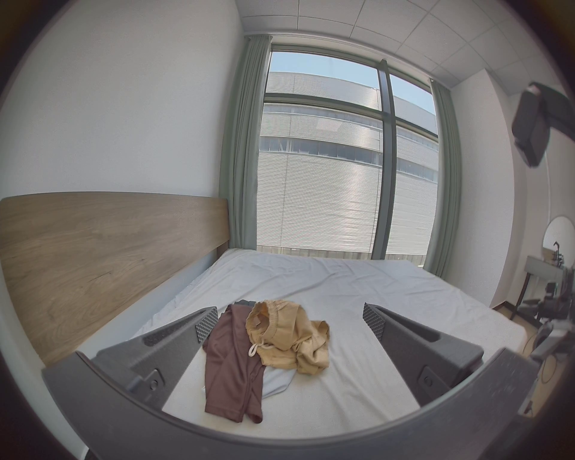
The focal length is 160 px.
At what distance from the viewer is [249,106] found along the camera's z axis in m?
1.202

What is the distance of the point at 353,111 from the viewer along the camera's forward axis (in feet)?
4.598

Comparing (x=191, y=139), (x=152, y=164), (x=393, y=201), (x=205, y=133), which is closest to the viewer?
(x=152, y=164)

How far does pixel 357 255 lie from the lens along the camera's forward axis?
1.665m

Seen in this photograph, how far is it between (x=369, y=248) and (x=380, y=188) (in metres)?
0.695

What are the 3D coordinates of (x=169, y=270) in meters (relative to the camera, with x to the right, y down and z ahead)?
(-0.559, 0.194, 0.613)

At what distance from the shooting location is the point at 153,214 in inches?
20.69

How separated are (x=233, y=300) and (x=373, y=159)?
1.871 meters

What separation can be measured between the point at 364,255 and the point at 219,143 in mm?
1900

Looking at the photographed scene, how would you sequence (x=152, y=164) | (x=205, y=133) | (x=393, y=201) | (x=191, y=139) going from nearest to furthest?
1. (x=152, y=164)
2. (x=191, y=139)
3. (x=205, y=133)
4. (x=393, y=201)

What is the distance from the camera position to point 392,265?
1.343 meters

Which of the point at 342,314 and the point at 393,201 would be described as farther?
the point at 393,201

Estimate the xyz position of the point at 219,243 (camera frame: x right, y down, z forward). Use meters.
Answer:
(-0.558, 0.107, 1.210)

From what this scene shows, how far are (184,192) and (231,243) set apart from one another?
0.728 meters

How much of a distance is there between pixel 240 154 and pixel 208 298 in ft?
3.886

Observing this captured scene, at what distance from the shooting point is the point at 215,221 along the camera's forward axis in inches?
45.76

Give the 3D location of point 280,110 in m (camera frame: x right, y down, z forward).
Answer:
(-0.069, -1.305, 1.433)

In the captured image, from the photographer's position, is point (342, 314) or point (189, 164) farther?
point (189, 164)

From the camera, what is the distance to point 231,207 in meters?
1.390

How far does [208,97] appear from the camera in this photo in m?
0.864

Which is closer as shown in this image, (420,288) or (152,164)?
(152,164)

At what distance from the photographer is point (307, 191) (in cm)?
155.1

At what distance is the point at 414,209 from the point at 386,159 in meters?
0.678
